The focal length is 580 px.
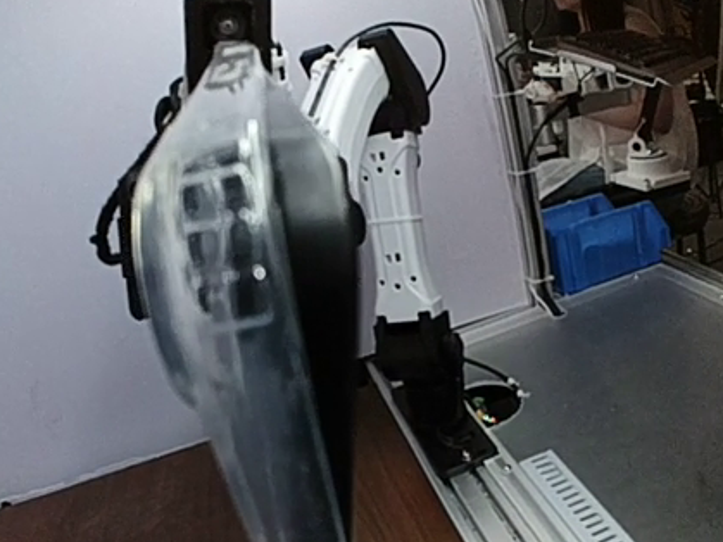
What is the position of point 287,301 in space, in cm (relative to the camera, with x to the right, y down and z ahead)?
(-0.6, 0.2, 4.7)

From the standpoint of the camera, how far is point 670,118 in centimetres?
129.0

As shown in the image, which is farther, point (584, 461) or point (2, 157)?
point (2, 157)

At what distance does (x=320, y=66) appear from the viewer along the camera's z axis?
515 mm

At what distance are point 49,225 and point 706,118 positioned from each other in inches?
155.73

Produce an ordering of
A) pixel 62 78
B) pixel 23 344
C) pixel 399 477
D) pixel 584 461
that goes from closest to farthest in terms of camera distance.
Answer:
1. pixel 584 461
2. pixel 399 477
3. pixel 62 78
4. pixel 23 344

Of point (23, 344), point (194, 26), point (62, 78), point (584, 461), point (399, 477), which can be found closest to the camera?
point (194, 26)

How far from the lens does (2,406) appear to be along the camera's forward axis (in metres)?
0.750

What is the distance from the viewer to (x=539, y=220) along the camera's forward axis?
83.1 cm

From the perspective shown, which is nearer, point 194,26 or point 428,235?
point 194,26

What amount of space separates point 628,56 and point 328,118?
18.27 inches

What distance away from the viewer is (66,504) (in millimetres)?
695

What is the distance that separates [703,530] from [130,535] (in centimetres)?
61.3

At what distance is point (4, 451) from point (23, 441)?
4.3 cm

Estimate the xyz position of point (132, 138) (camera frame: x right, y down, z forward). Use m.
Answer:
(-0.295, -0.176, 0.704)

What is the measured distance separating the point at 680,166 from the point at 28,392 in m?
1.462

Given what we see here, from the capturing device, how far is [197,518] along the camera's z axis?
1.999 feet

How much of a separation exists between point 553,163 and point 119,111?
1152 millimetres

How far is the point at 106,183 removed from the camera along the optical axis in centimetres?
71.0

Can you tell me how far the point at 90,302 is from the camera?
74.4 centimetres

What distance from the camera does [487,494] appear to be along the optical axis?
53.5 cm

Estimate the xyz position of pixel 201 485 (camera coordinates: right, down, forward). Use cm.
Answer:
(-20.1, 26.2, 66.6)
